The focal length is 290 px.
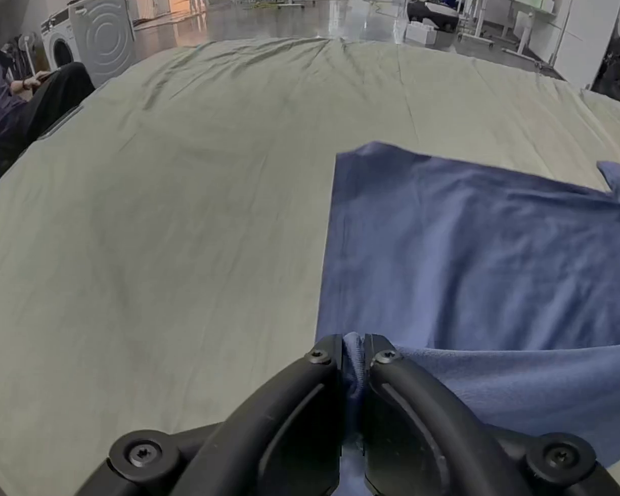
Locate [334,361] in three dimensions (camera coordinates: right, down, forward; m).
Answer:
(0.007, 0.038, 0.091)

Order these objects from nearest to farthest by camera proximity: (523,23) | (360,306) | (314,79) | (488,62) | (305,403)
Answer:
(305,403) < (360,306) < (314,79) < (488,62) < (523,23)

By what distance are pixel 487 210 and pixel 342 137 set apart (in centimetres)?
21.6

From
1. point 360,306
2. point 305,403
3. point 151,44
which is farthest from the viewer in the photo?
point 151,44

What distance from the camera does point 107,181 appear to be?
0.351 metres

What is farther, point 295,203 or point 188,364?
point 295,203

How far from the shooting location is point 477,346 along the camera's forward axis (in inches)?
7.82

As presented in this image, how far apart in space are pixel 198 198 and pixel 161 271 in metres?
0.100

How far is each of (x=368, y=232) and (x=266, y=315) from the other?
12.4 cm

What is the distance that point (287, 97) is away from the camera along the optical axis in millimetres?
464

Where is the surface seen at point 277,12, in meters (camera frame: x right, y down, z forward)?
(-0.687, -3.836, 3.682)

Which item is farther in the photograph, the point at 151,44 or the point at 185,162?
the point at 151,44

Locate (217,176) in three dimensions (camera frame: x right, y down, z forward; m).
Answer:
(-0.116, -0.085, 0.340)

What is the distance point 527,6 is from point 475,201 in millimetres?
4721

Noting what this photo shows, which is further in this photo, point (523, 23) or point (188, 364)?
point (523, 23)

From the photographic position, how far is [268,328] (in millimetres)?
226

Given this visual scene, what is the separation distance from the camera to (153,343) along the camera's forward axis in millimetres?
219

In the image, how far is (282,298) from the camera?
0.241m

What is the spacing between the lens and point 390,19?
316.6 centimetres

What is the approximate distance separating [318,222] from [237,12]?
18.599 feet

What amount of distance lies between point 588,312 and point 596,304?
2.0 centimetres

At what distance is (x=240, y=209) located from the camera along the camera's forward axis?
304 millimetres

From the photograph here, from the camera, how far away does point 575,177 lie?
0.314m
